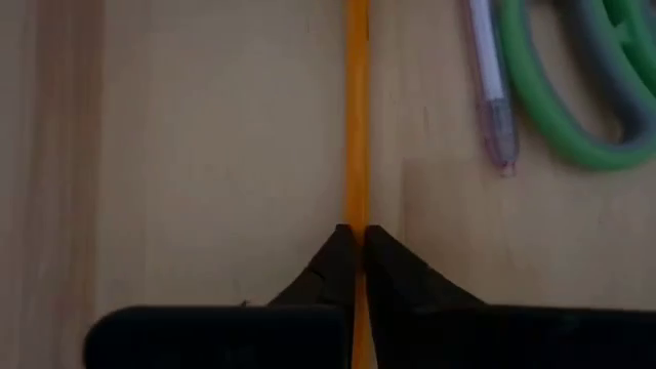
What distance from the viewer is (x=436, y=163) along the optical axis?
116mm

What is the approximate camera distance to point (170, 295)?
118mm

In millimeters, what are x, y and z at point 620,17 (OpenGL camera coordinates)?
(96, 56, -109)

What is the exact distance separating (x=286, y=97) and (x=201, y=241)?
6.0cm

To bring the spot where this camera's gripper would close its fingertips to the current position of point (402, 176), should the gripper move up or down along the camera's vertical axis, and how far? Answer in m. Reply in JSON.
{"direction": "up", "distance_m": 0.023}

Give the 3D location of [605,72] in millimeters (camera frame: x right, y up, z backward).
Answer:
(91, 38, -109)

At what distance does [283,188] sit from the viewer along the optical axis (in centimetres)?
11.8

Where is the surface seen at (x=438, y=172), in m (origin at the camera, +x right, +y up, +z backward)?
(0.038, 0.005, -0.116)

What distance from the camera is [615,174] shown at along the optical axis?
11.2 cm

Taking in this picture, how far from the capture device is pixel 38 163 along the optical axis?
0.125m

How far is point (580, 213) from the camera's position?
0.369ft

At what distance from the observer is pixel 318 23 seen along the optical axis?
121mm

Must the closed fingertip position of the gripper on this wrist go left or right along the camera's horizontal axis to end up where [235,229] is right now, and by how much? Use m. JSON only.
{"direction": "left", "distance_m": 0.044}

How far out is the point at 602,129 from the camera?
0.371 ft

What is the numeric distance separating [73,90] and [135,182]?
45mm

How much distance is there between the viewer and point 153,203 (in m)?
0.121

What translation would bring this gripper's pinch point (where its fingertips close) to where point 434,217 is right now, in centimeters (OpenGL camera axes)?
(2.6, 0.9, -0.5)

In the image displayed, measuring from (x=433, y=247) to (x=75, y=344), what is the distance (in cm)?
13.3

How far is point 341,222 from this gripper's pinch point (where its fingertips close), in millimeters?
11

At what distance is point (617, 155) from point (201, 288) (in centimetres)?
14.4

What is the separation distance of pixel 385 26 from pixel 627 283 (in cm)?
12.1

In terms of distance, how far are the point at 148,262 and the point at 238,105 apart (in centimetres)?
6.6
